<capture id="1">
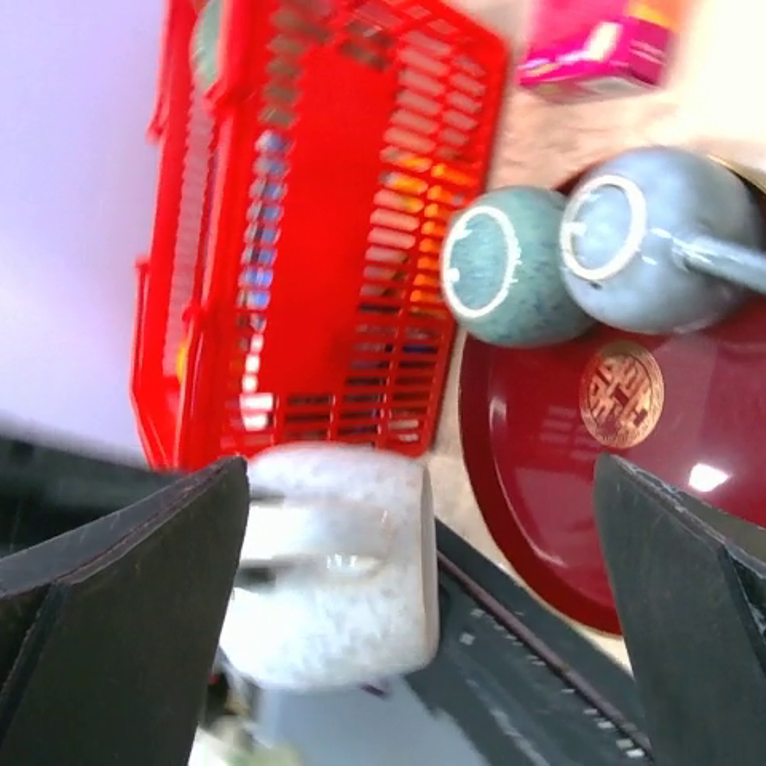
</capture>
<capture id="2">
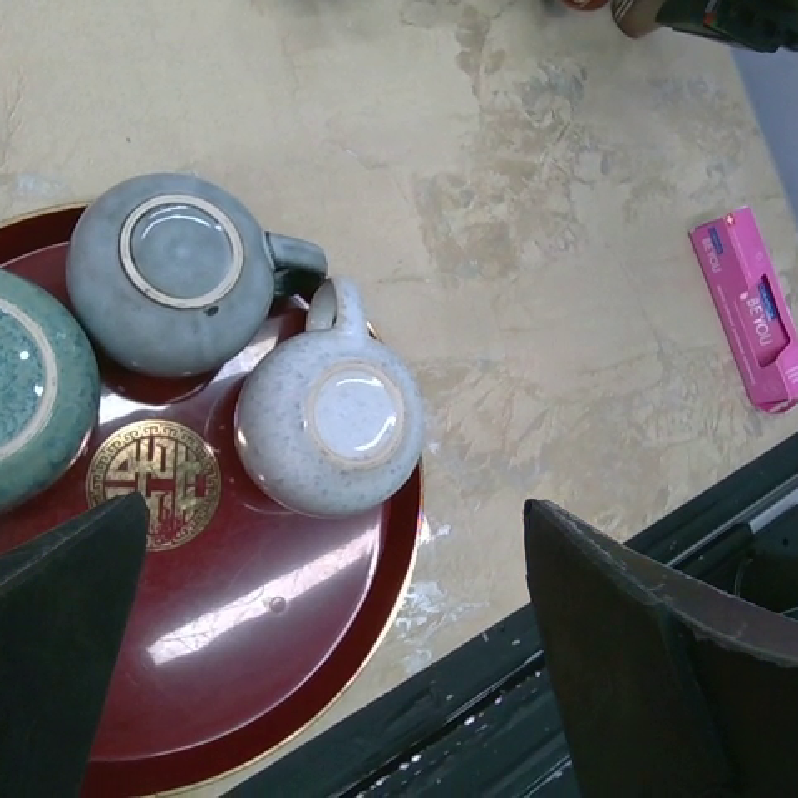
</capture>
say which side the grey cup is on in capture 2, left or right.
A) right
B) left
B
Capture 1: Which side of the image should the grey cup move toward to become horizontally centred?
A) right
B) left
B
